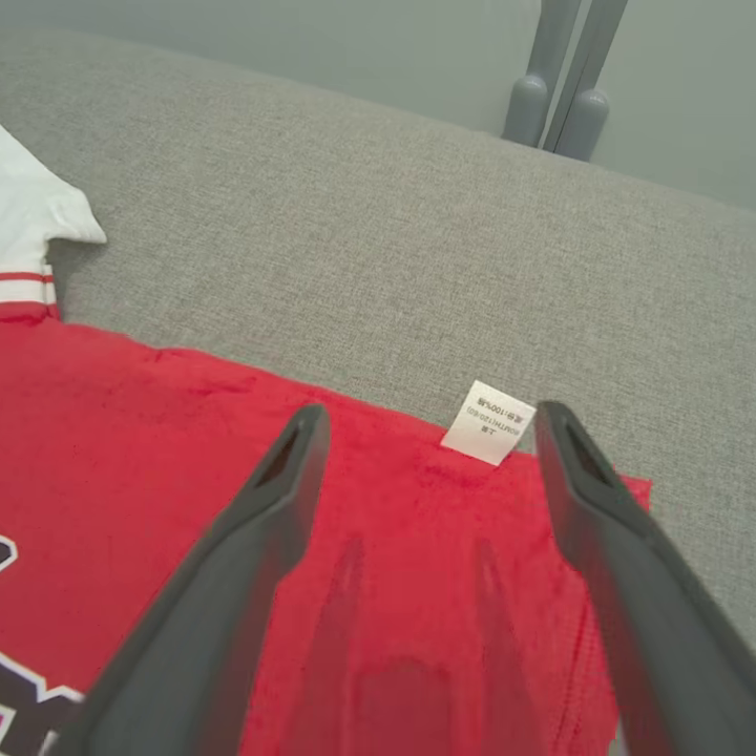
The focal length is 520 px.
> Which vertical line of a 3x3 composition grid lies closer to the garment located at (0, 458): right or left?
Left
> Suppose the image is cut down the middle and the two halves trade places. Would the garment located at (0, 458) then sit in the left-hand half?
No
